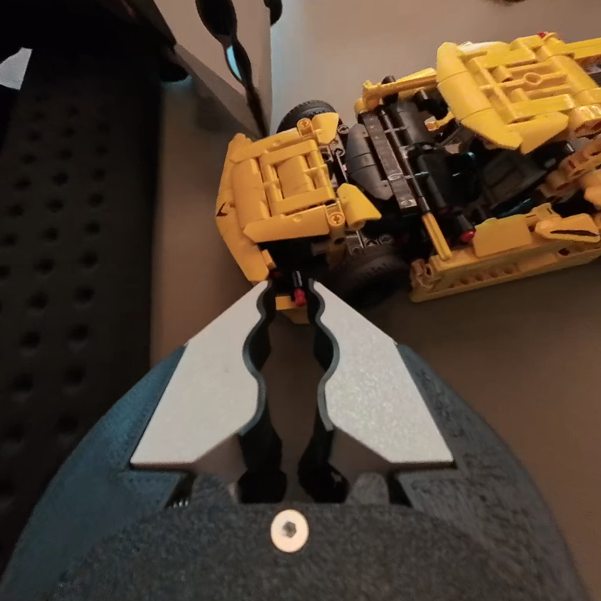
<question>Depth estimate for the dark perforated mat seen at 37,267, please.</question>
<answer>16.9 cm</answer>
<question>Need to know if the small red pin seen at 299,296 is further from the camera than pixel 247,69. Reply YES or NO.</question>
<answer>NO</answer>
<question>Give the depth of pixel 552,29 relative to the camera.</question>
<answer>27.7 cm</answer>
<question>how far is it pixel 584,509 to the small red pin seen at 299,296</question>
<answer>15.2 cm</answer>
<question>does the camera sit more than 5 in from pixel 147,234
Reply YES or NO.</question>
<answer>YES</answer>
